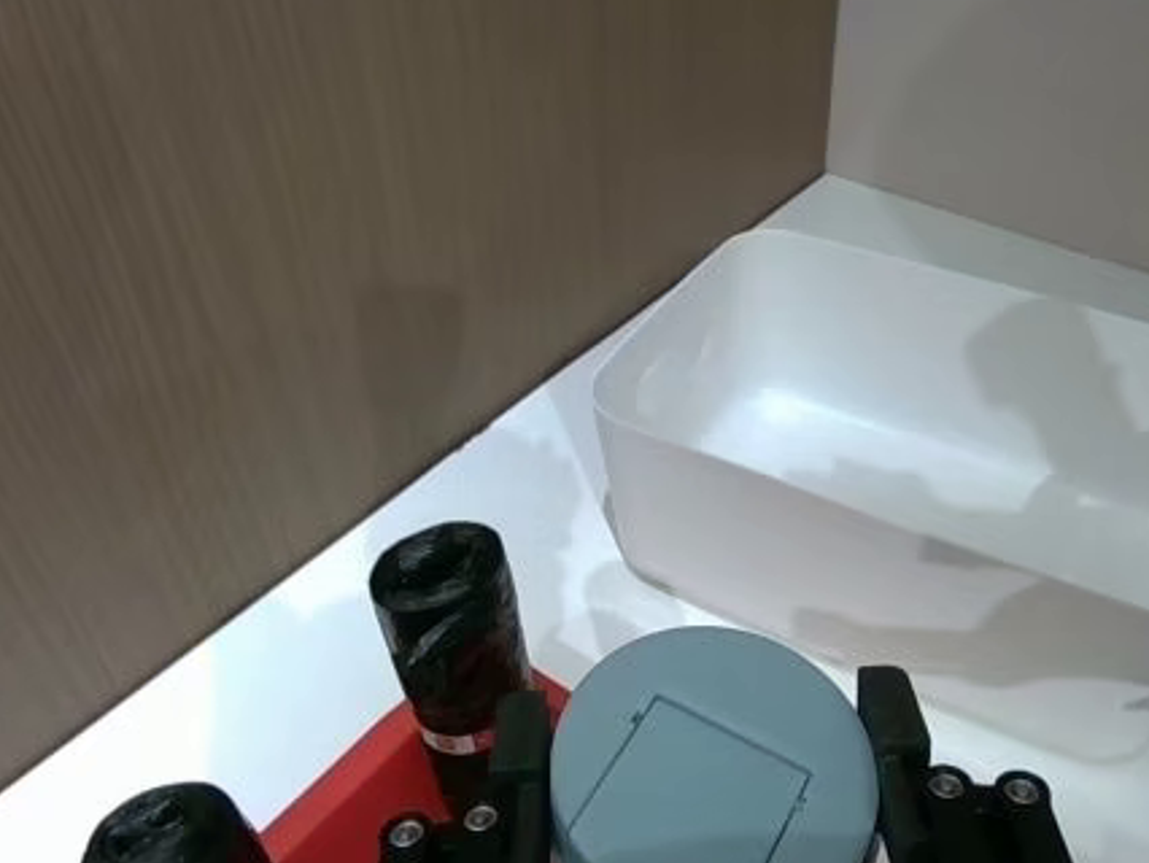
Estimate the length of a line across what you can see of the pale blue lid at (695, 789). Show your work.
Actual span ≈ 5.0 cm
Opposite edges: (552, 810), (875, 765)
Span in the image = √((875 − 552)² + (810 − 765)²) = 326 px
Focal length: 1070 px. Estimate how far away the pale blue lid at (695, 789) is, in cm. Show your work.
Depth = focal length × actual span / span in the image = 1070 × 5.0 / 326 = 16.4 cm
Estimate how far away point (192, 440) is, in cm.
49.5
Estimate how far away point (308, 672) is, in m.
0.53
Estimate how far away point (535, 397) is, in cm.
70.0
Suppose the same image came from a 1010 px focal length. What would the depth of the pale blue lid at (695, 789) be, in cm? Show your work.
Depth = focal length × actual span / span in the image = 1010 × 5.0 / 326 = 15.5 cm
